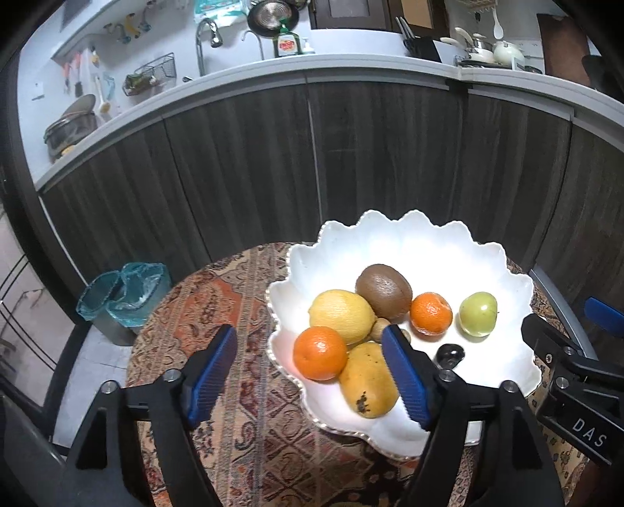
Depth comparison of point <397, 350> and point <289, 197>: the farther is point <289, 197>.
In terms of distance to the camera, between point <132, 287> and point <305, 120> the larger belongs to point <132, 287>.
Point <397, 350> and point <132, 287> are 100.2 cm apart.
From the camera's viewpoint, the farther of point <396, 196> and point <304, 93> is point <396, 196>.
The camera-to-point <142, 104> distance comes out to 42.7 cm.
